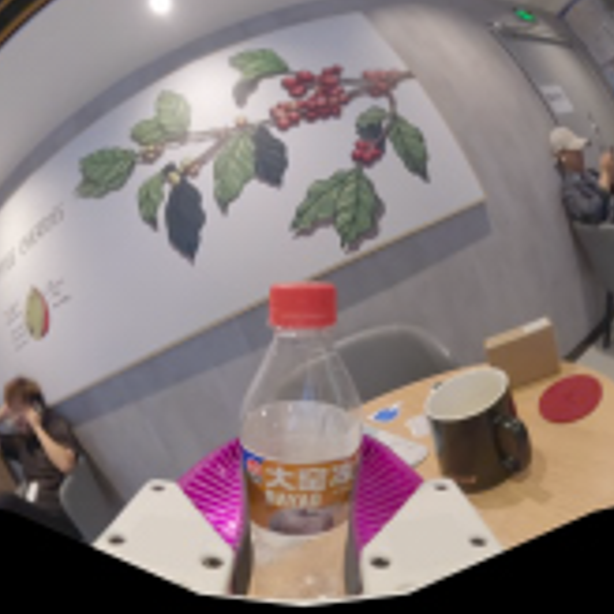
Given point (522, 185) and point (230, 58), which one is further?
point (522, 185)

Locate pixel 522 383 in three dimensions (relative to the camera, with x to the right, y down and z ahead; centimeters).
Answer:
(29.4, 10.4, 36.7)

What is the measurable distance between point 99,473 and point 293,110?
2051mm

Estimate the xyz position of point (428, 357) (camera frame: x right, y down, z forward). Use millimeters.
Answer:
(371, 153, 944)

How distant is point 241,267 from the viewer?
1.254m

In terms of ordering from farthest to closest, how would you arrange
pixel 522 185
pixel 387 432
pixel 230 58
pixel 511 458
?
pixel 522 185 → pixel 230 58 → pixel 387 432 → pixel 511 458

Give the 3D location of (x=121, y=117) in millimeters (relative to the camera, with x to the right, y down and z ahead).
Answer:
(-892, -917, 1190)

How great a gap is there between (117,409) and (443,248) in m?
1.659

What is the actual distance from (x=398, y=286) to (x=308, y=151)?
66.5cm

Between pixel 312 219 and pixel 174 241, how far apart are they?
1.859 feet

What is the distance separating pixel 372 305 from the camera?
4.321 ft

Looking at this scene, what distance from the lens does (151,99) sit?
1.190 meters

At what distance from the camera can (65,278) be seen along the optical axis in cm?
122.8

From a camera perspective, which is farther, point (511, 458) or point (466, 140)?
point (466, 140)

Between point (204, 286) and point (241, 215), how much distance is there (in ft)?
1.042

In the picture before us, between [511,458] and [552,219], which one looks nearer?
[511,458]

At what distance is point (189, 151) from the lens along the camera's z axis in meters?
1.214

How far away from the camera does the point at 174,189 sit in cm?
122.3

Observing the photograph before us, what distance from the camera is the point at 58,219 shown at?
120.7 centimetres

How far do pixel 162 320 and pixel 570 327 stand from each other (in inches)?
81.23

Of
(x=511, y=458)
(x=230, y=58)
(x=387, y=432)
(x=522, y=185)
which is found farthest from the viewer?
(x=522, y=185)

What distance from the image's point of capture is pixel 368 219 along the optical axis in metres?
1.256

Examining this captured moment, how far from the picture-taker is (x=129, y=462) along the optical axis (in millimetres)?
1333
